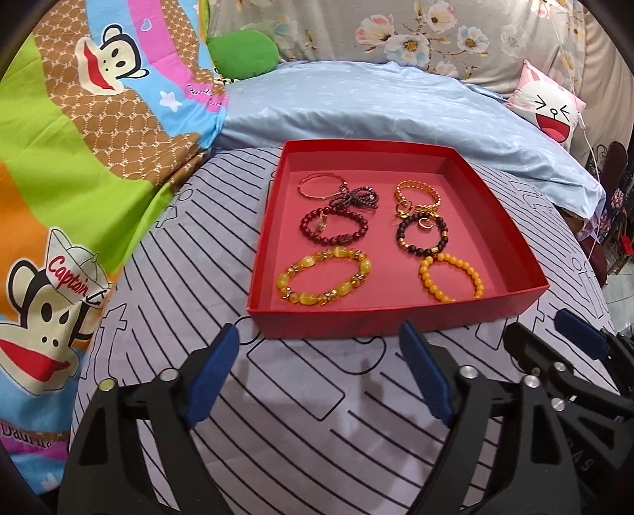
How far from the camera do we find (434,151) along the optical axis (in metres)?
0.294

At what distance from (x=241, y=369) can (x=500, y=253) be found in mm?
271

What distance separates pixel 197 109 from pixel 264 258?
1.517 feet

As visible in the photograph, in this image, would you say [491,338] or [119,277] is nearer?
[491,338]

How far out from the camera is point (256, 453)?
0.124 metres

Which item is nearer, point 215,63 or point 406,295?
point 406,295

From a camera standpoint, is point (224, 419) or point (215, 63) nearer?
point (224, 419)

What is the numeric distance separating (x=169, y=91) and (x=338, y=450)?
24.44 inches

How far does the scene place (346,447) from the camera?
0.417 ft

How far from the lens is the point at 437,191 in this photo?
29.4cm

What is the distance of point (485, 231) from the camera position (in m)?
0.232

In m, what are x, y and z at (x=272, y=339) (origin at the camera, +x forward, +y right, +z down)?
(0.180, -0.034, 0.064)

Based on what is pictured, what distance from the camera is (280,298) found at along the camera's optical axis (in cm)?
20.0

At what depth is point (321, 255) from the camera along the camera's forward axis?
22.4cm

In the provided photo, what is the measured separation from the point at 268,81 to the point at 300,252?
743 mm

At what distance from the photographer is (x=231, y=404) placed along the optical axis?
146mm

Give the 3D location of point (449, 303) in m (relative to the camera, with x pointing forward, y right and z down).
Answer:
(0.137, 0.084, 0.029)
